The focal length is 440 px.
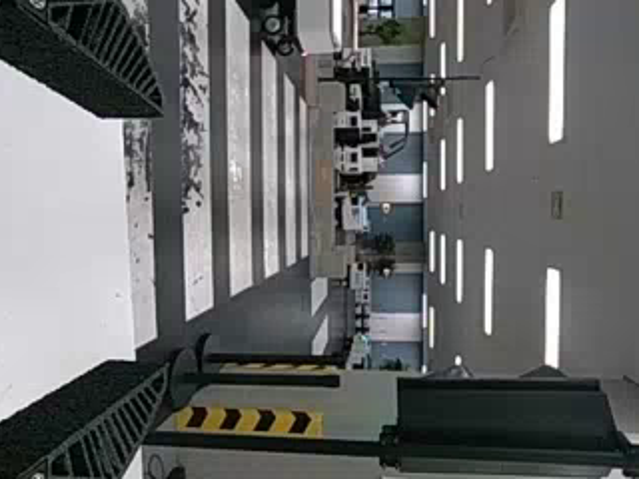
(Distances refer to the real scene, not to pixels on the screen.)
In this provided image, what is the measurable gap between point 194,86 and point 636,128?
2732mm

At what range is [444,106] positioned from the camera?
31.528ft

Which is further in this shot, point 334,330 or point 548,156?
point 334,330

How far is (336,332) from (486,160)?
5366 mm

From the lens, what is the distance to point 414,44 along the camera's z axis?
12823 mm

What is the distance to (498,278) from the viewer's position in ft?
18.68

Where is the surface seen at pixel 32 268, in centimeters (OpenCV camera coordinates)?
(-30.2, 3.1, 46.2)

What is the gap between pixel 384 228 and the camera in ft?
41.53

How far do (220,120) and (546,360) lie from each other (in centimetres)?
358.0

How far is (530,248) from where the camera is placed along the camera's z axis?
4.50 metres

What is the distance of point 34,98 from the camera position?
466 mm

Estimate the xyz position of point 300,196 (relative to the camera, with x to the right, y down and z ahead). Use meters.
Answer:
(-0.250, -0.577, 5.843)

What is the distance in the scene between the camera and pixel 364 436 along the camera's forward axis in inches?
87.00

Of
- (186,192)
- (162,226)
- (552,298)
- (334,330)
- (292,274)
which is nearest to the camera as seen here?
(162,226)

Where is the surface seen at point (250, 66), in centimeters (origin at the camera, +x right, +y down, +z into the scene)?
(-58.5, -147.5, 370.1)

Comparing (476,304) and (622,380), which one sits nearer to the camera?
(622,380)

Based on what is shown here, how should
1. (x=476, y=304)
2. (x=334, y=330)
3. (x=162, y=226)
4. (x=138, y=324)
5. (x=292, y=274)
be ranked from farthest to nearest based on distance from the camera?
1. (x=334, y=330)
2. (x=476, y=304)
3. (x=292, y=274)
4. (x=162, y=226)
5. (x=138, y=324)

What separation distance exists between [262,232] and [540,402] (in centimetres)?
295.5

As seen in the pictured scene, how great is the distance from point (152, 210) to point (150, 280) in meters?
0.34

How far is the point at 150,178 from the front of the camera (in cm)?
212.5

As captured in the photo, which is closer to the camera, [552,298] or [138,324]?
[138,324]

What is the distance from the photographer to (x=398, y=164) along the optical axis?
1259.8 cm

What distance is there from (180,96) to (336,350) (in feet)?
27.30
